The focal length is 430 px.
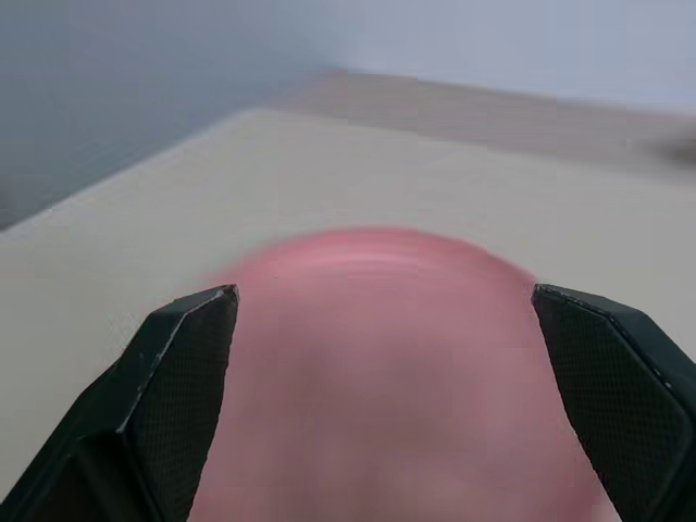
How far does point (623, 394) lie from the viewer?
0.068 m

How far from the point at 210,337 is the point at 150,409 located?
0.023m

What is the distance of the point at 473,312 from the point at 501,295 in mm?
21

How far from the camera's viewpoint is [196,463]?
7.4cm

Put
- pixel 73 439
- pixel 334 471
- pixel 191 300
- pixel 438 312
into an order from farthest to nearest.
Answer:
pixel 438 312
pixel 334 471
pixel 191 300
pixel 73 439

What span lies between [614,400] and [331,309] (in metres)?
0.161

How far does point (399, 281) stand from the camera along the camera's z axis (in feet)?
0.783

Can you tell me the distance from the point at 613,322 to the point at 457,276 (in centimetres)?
16.7

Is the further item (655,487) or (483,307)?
(483,307)

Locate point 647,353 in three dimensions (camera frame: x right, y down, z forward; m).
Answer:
(0.045, 0.014, 0.065)

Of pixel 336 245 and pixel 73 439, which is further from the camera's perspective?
pixel 336 245

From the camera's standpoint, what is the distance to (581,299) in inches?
3.26

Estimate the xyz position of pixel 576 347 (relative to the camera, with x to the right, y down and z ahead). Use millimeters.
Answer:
(44, 16, 83)

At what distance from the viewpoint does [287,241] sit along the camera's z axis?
269mm

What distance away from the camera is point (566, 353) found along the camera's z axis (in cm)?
8.7

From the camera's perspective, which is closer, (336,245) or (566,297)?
(566,297)

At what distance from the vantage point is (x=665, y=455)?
60mm

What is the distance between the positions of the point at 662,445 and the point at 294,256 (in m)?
0.213

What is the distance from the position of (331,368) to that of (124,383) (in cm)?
13.5

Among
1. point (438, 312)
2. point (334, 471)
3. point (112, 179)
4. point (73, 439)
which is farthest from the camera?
point (112, 179)

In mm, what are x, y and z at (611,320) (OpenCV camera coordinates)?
(45, 10, 73)

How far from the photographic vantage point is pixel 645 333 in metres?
0.069

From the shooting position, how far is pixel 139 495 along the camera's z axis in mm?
60
